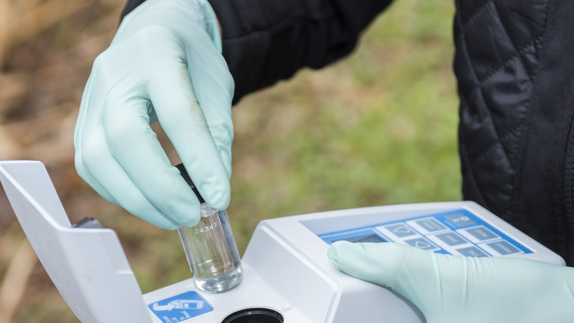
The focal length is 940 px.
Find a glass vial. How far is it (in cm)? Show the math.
Pixel: (210, 247)
Opposite edges: (181, 164), (222, 291)
Size in the image = √((222 − 181)² + (291 − 164)²) = 133 px
Physical size ≈ 6.3 cm
Distance from the camera = focal length × physical size ÷ size in the image = 940 × 6.3 ÷ 133 = 44.5 cm
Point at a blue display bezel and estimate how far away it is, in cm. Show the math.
Pixel: (427, 235)
Opposite edges: (318, 235), (532, 250)
Size in the image = √((532 − 318)² + (250 − 235)²) = 215 px
Physical size ≈ 10.8 cm
Distance from the camera = focal length × physical size ÷ size in the image = 940 × 10.8 ÷ 215 = 47.2 cm
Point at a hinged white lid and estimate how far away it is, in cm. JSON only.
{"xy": [87, 272], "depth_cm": 35.3}
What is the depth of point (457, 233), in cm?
47.0
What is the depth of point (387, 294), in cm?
41.8
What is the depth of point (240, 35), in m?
0.479
